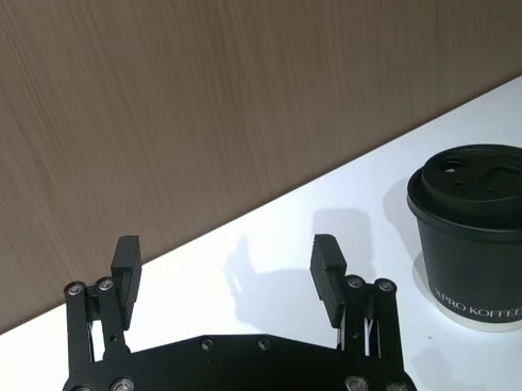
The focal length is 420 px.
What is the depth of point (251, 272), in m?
0.383
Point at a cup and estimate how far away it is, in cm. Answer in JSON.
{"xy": [484, 226], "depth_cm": 22.7}
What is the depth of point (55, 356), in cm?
35.2
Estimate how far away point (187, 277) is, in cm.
40.0
